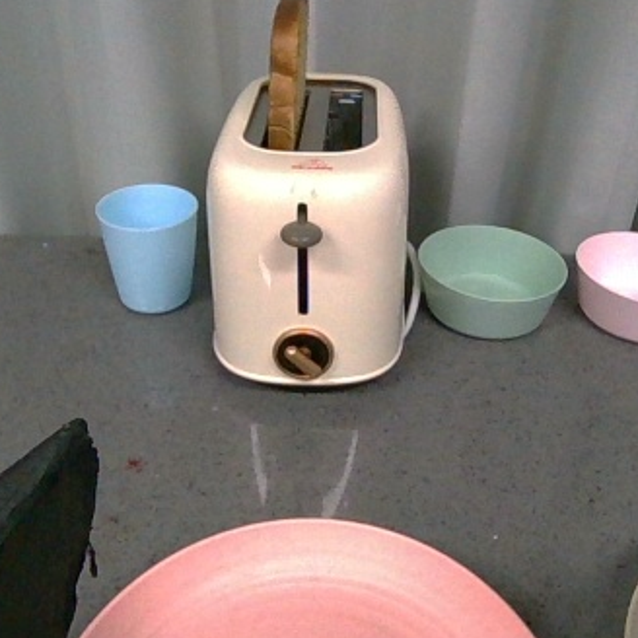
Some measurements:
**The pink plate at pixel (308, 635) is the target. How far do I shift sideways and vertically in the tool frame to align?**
left by 26 mm / down by 276 mm

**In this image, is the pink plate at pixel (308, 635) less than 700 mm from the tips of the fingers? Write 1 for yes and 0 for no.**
1

